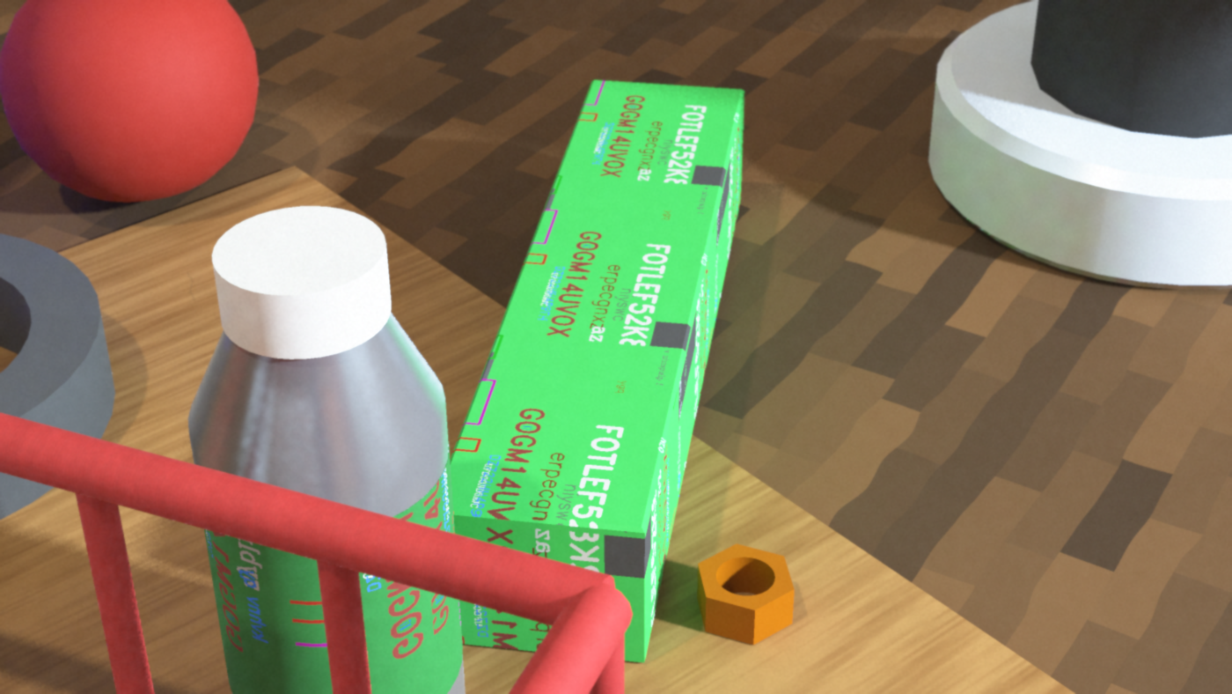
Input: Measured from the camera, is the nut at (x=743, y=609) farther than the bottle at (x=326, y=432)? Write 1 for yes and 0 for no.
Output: 1
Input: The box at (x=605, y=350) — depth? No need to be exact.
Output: 44cm
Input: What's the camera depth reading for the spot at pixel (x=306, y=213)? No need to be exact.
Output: 34cm
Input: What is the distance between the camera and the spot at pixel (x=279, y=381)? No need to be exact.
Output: 33cm
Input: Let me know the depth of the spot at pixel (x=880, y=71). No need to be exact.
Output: 65cm
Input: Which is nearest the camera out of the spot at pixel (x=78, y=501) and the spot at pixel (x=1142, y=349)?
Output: the spot at pixel (x=78, y=501)
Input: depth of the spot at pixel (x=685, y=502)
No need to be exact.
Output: 45cm
